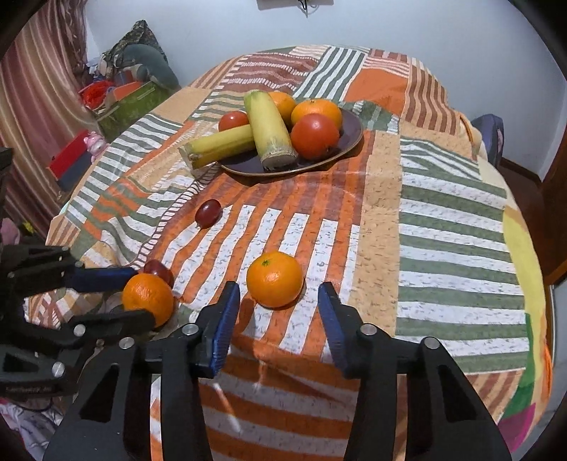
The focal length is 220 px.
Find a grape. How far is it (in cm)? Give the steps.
Pixel: (209, 212)
Edges: (197, 224), (219, 202)
Size in the image = sqrt((219 - 197)**2 + (224 - 202)**2) = 31 px
Physical size ~ 2.7 cm
Distance = focal length * physical size / size in the image = 220 * 2.7 / 31 = 19.2 cm
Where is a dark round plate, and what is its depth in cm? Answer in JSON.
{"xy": [247, 164], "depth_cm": 24.7}
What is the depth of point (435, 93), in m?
0.338
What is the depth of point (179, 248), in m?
0.176
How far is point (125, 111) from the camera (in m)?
0.982
